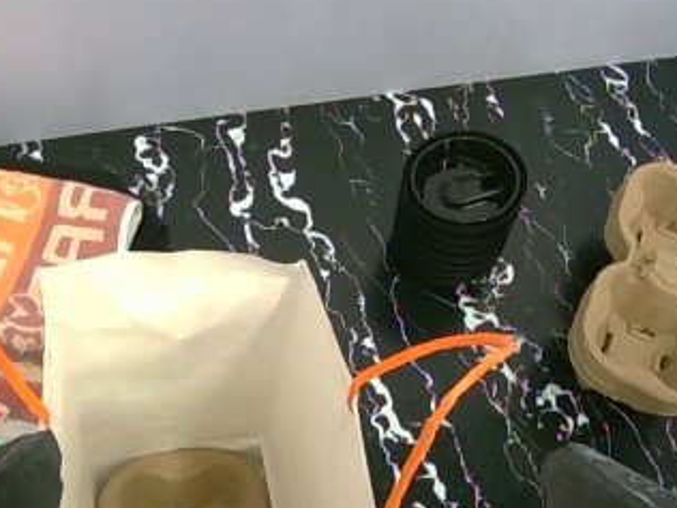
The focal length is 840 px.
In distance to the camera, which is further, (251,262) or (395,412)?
(395,412)

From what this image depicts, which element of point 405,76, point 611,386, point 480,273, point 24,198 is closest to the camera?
point 611,386

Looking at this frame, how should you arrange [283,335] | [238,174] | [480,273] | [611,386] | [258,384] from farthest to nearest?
[238,174]
[480,273]
[611,386]
[258,384]
[283,335]

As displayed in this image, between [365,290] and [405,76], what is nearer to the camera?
[365,290]

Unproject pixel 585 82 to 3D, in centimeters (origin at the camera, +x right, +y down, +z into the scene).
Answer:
(23.8, -16.3, 83.2)

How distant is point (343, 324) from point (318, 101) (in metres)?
0.228

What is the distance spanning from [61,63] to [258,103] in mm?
174

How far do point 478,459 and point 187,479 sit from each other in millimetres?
213

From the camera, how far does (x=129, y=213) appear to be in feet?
2.050

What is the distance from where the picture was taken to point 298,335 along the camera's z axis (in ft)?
1.276

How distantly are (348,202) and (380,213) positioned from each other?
0.029 metres

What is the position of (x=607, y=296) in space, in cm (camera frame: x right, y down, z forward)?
(19.7, 3.2, 61.6)

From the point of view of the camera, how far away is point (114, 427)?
18.67 inches

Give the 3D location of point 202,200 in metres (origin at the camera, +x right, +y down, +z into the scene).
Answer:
(-0.112, -0.043, 0.697)

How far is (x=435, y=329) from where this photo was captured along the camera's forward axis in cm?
65.6

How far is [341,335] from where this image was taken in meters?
0.643

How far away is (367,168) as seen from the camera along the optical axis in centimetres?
73.8

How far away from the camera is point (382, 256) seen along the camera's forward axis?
2.257 ft

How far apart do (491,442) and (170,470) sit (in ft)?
0.775

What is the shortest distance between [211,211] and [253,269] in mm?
340

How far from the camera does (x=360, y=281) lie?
0.672 meters

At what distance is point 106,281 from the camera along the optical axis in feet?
1.133

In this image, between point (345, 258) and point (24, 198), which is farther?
point (345, 258)
